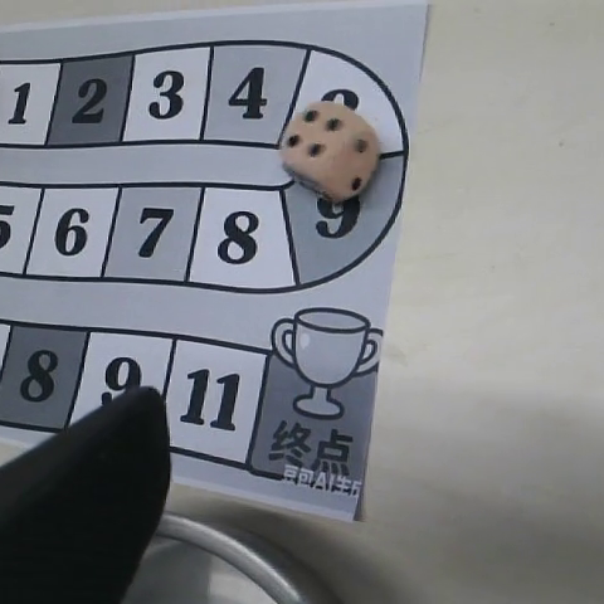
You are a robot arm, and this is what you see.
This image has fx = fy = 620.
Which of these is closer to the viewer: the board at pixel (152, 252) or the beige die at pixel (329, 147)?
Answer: the beige die
